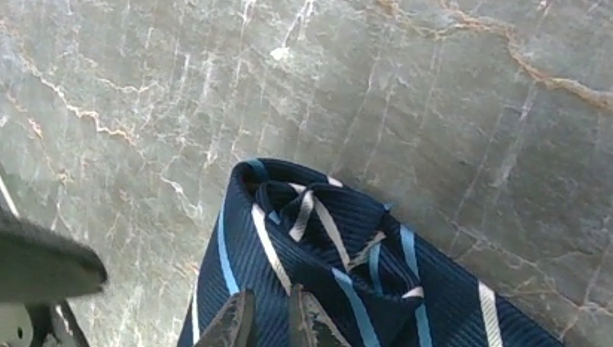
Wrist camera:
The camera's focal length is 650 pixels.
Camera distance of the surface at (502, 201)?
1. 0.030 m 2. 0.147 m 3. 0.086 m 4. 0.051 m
2

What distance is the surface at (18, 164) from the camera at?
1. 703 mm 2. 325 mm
2

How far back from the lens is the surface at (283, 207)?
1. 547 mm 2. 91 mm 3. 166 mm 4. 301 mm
3

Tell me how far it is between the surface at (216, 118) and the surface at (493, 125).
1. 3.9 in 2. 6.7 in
1

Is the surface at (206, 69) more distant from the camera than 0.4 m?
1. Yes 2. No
2

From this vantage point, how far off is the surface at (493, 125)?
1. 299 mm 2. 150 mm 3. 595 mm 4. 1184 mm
2

